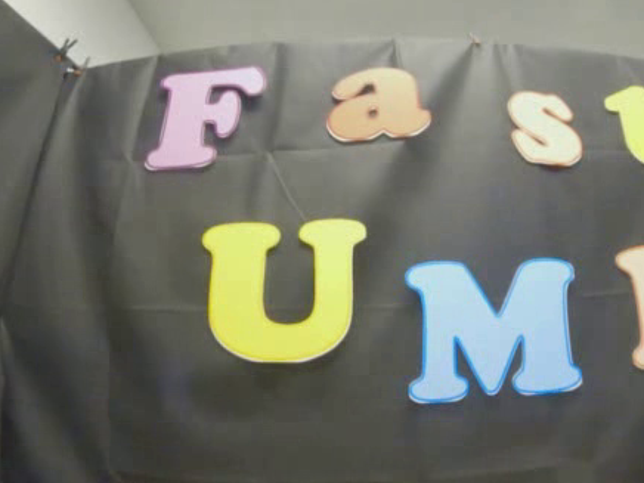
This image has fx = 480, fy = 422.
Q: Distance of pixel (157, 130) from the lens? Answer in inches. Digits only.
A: 48.5
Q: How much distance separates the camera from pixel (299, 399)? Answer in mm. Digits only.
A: 923
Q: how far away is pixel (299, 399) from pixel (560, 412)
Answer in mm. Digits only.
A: 560
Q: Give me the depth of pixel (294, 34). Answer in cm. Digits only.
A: 279.4
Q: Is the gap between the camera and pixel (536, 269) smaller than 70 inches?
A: yes
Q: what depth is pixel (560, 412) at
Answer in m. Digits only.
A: 0.842
